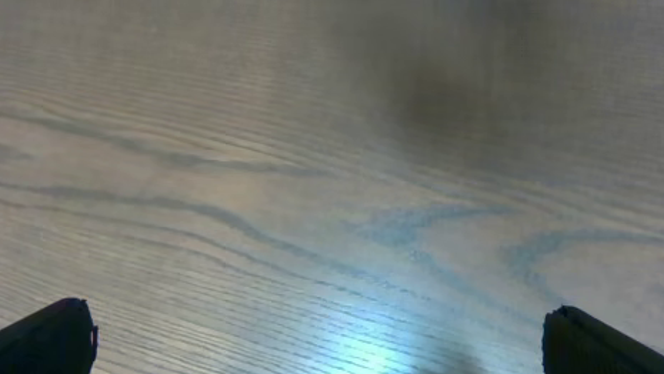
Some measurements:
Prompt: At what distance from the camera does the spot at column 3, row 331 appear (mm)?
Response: 76 millimetres

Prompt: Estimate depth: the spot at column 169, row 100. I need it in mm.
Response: 419 millimetres

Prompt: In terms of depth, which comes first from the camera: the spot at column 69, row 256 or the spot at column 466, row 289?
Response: the spot at column 466, row 289

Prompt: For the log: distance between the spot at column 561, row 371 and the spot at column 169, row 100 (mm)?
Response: 397 millimetres

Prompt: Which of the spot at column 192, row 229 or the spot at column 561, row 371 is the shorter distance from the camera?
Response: the spot at column 561, row 371

